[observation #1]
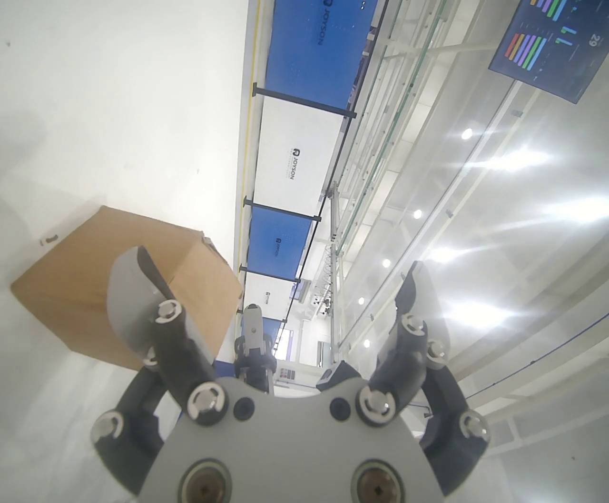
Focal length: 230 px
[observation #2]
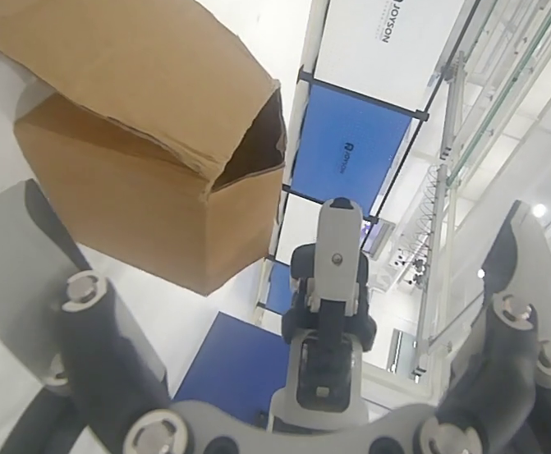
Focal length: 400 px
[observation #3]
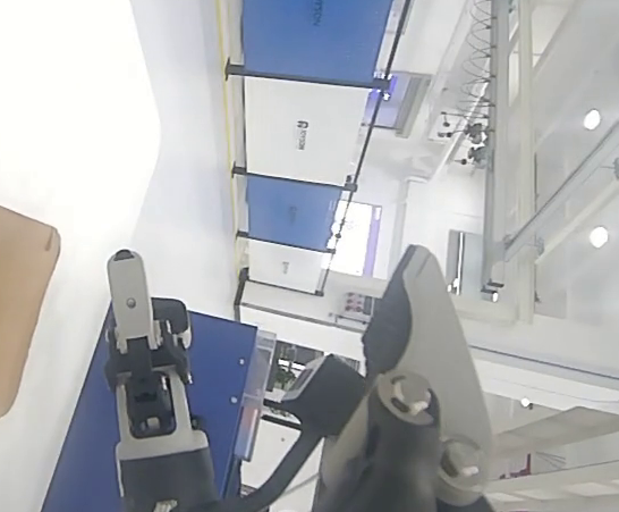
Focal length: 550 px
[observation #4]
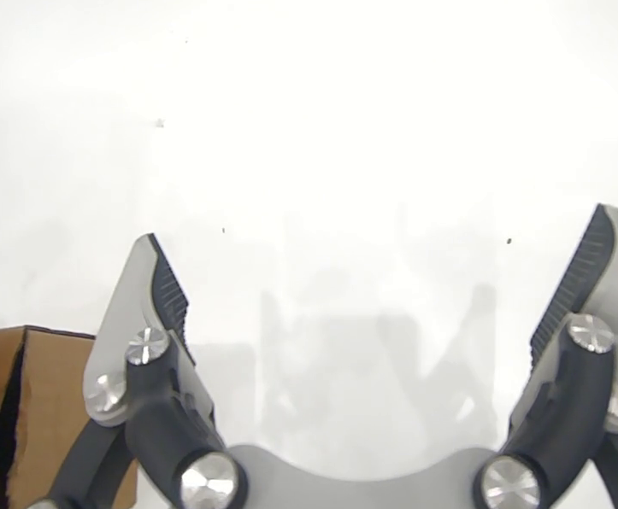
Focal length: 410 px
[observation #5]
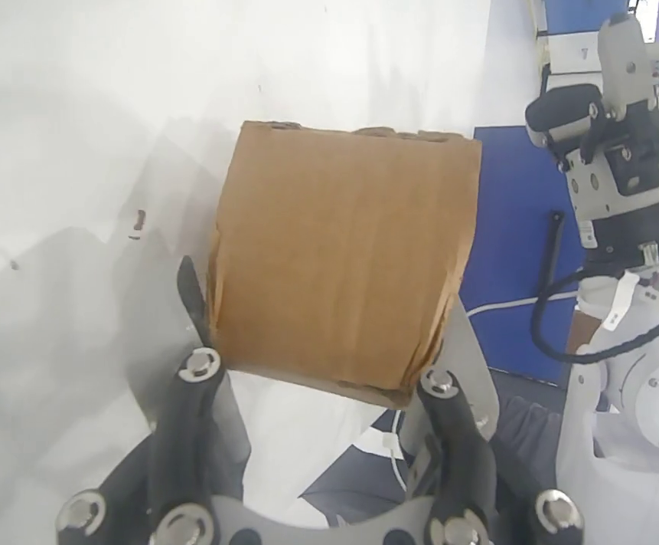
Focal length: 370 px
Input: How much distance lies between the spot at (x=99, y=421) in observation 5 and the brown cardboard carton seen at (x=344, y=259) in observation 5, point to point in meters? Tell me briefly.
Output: Approximately 0.11 m.
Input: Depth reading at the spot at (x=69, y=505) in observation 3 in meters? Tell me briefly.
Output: Maybe 0.58 m.
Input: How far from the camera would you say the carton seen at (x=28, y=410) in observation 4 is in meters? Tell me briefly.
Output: Roughly 0.17 m from the viewpoint.
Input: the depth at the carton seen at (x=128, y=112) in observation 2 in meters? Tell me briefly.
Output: About 0.13 m.
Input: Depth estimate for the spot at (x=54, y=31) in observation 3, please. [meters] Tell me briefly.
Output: 0.38 m, roughly.
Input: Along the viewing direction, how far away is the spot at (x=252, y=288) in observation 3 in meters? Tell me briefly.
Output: About 7.23 m from the camera.
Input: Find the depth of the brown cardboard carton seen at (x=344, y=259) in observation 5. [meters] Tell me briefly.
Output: About 0.11 m.
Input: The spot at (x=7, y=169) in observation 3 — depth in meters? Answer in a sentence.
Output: The spot at (x=7, y=169) in observation 3 sits about 0.35 m away.
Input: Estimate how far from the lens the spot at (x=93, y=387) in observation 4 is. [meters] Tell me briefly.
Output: Estimated at 0.09 m.
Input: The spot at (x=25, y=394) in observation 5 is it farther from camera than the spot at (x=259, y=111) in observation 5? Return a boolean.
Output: False
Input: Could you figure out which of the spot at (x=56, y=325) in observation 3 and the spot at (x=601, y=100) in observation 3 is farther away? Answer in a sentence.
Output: The spot at (x=601, y=100) in observation 3 is the more distant one.
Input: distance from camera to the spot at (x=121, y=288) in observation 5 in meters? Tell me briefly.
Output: 0.14 m.
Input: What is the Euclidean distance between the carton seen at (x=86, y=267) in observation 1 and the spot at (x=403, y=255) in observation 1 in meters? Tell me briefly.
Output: ~5.81 m
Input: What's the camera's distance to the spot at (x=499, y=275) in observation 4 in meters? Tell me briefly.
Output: Maybe 0.22 m.
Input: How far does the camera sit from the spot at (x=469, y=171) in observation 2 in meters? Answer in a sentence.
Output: It's 6.00 m away.
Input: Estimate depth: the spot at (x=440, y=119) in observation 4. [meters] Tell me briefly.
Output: 0.26 m, roughly.
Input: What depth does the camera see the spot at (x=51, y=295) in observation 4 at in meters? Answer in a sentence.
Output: The spot at (x=51, y=295) in observation 4 sits about 0.28 m away.
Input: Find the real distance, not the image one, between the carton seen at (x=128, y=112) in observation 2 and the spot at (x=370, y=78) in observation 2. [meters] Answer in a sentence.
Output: I'd say 3.38 m.
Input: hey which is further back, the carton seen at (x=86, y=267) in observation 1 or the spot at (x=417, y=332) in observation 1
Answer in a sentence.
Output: The carton seen at (x=86, y=267) in observation 1 is the farther one.
